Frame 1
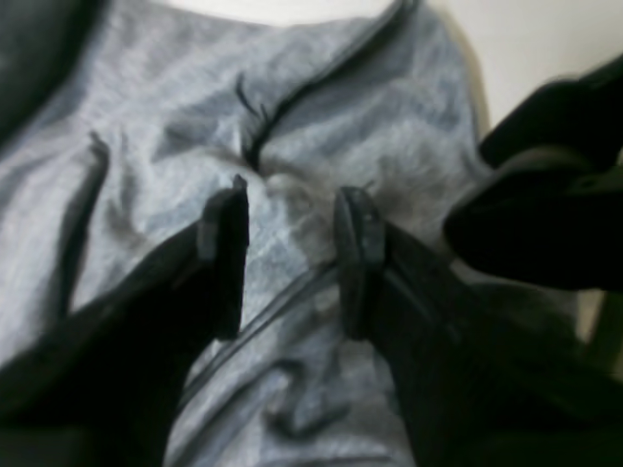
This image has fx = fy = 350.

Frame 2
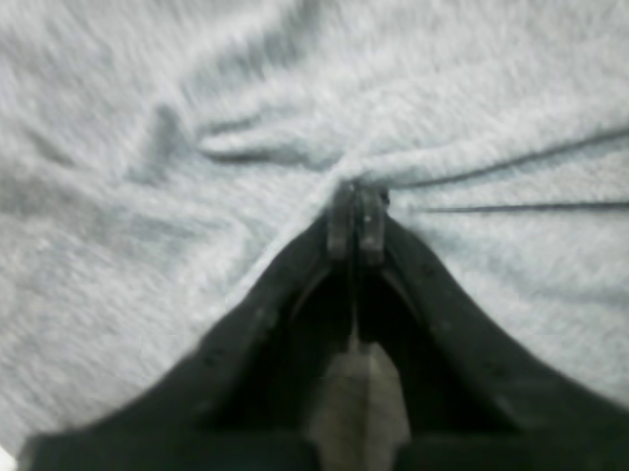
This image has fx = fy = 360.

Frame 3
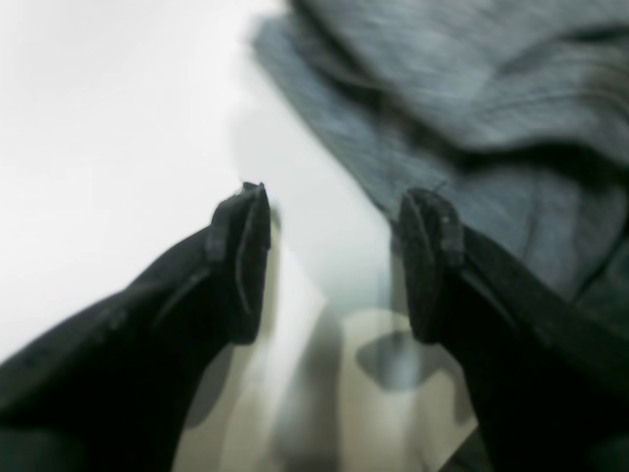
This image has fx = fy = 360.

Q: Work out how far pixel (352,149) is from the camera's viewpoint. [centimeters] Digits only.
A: 13.5
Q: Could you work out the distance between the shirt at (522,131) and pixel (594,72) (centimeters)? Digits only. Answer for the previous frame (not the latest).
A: 3.0
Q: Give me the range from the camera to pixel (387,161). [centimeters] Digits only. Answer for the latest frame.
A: 13.8
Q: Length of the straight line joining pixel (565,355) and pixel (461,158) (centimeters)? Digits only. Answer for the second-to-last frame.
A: 7.7
